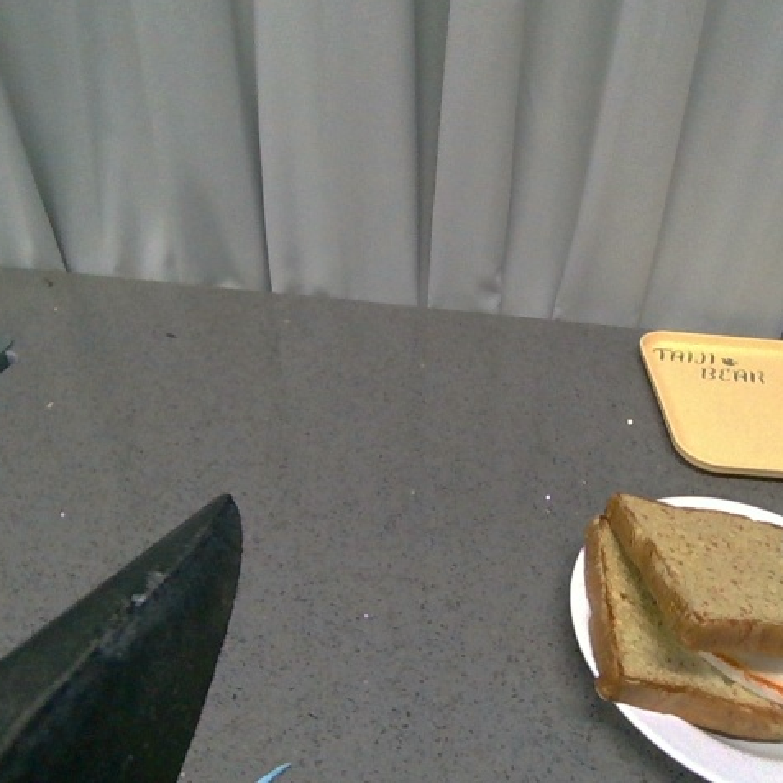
How much more forward travel do the fingers need to be level with the plate seen at [723, 759]? Measure in millimetres. -> 105 millimeters
Where does the plate seen at [723, 759] sit laterally compared with the fingertips? Measure in millimetres. -> right 123 millimeters
My hand camera: how far up or down to the plate seen at [723, 759] from my aim? Measure in millimetres. -> down 240 millimeters
